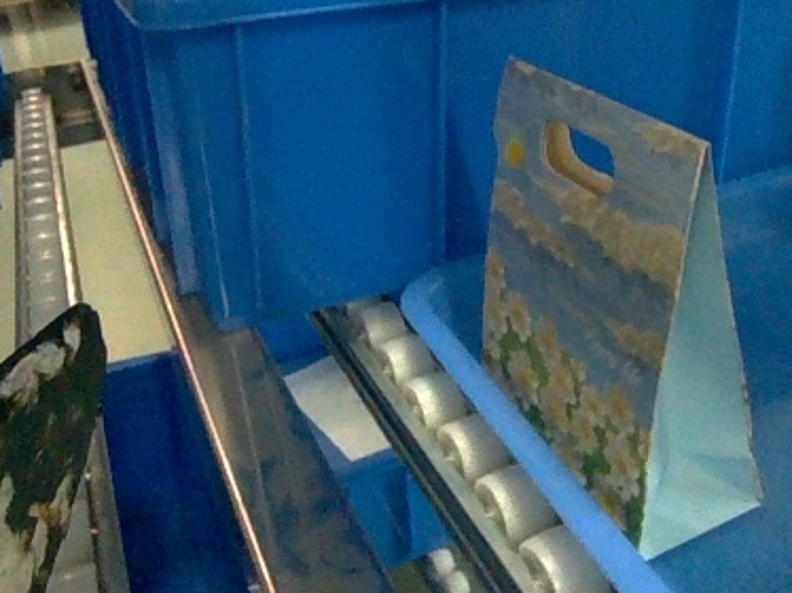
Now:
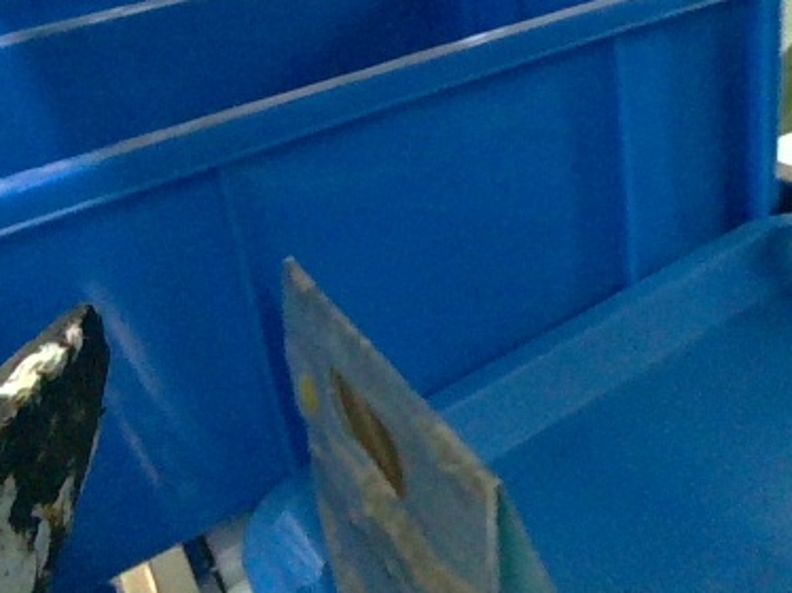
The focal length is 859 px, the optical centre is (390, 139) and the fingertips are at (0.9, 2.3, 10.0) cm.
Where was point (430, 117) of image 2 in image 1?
[594, 2]
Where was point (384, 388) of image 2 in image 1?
[605, 115]
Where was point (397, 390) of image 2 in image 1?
[619, 112]
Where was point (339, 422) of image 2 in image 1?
[545, 163]
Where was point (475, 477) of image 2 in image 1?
[690, 144]
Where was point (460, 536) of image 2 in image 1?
[666, 192]
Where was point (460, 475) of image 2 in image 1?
[675, 149]
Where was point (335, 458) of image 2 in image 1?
[537, 191]
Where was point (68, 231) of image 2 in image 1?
[331, 25]
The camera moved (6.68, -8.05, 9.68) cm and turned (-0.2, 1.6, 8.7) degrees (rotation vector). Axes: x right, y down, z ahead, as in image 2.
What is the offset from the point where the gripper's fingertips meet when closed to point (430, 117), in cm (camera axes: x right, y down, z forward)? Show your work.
Match in image 1: (594, 2)
Lens distortion: small
Without the rotation = (594, 2) rotated by (0.2, -1.6, -8.7) degrees = (546, -28)
Shift in y = -28 - 117 = -145 px
Pixels from centre = -28 - 139 = -167 px
Depth = (focal length * move down - pixels from centre * move ahead) / shift = (859 * (-8.05) - (-167) * 9.68) / (-145) = (-6914.95 - (-1616.56)) / (-145) = -5298.39 / (-145) = 36.5 cm
Right of the camera = (x - centre x) * depth / focal length = (430 - 390) * 36.5 / 859 = 1.7 cm
Down from the camera = (y - centre y) * depth / focal length = (117 - 139) * 36.5 / 859 = -0.9 cm
From the fingertips = (right, down, depth) - fingertips = (1.7, -0.9, 36.5) - (0.9, 2.3, 10.0) = (0.8, -3.2, 26.5) cm
Is that point where the fingertips would close? no
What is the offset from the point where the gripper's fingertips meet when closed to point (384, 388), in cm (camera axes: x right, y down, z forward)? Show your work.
Match in image 1: (605, 115)
Lens distortion: small
Without the rotation = (605, 115) rotated by (0.2, -1.6, -8.7) degrees = (574, 82)
Shift in y = 82 - 388 = -306 px
Pixels from centre = 82 - 139 = -57 px
Depth = (focal length * move down - pixels from centre * move ahead) / shift = (859 * (-8.05) - (-57) * 9.68) / (-306) = (-6914.95 - (-551.76)) / (-306) = -6363.19 / (-306) = 20.8 cm
Right of the camera = (x - centre x) * depth / focal length = (384 - 390) * 20.8 / 859 = -0.1 cm
Down from the camera = (y - centre y) * depth / focal length = (388 - 139) * 20.8 / 859 = 6.0 cm
From the fingertips = (right, down, depth) - fingertips = (-0.1, 6.0, 20.8) - (0.9, 2.3, 10.0) = (-1.0, 3.7, 10.8) cm
Is that point where the fingertips would close? no
